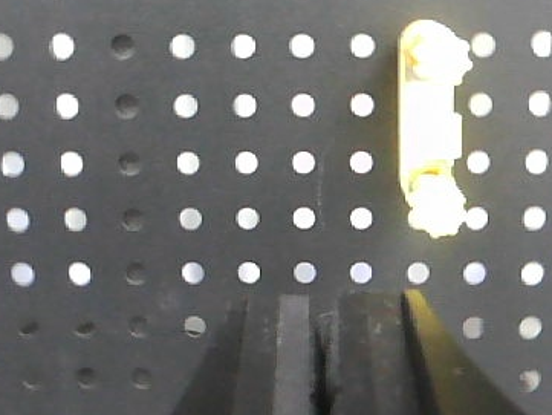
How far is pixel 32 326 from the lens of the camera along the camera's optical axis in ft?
0.745

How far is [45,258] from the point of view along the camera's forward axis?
0.724 ft

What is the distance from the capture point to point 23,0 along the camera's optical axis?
0.202 metres

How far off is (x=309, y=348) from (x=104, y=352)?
0.462ft

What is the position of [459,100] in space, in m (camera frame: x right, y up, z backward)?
(0.050, 0.029, -0.200)

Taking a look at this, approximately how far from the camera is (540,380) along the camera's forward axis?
0.219 metres

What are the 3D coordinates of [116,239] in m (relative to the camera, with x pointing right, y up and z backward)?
(-0.045, -0.009, -0.218)

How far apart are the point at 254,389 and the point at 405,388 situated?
0.018 m

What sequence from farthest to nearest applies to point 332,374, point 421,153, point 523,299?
1. point 523,299
2. point 421,153
3. point 332,374

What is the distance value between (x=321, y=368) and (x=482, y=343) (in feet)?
0.427

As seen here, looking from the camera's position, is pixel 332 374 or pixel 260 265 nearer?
pixel 332 374

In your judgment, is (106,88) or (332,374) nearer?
(332,374)

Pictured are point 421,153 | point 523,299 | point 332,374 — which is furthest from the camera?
point 523,299

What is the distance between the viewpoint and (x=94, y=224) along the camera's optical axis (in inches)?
8.54

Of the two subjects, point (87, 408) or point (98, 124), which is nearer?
point (98, 124)

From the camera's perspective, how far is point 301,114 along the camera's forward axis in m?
0.205

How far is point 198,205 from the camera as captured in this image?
0.700ft

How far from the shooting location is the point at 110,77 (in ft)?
0.674

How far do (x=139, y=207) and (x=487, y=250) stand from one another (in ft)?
0.322

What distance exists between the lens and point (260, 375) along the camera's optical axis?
93mm

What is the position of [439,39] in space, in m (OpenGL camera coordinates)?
(0.042, 0.043, -0.188)

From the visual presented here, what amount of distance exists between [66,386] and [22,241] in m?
0.046
